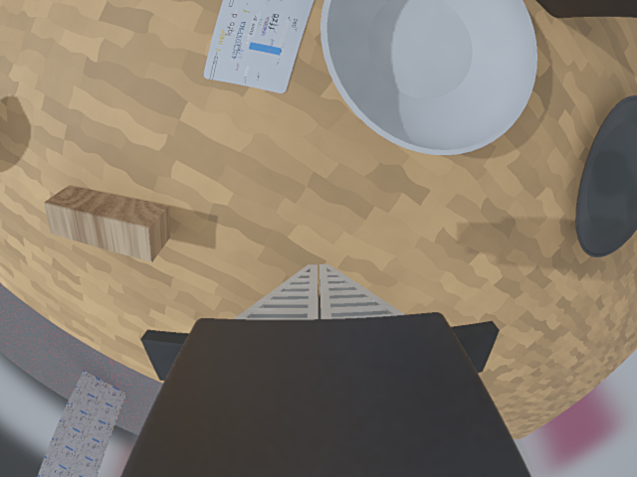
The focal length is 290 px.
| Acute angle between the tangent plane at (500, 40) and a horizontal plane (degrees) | 44 |
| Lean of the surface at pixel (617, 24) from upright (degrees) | 90 |
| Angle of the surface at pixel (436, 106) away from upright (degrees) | 58 |
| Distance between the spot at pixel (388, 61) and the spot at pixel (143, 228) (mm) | 186 |
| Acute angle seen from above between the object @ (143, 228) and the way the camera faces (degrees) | 74 |
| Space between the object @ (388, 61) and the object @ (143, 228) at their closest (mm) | 143 |
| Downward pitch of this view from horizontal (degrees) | 59 |
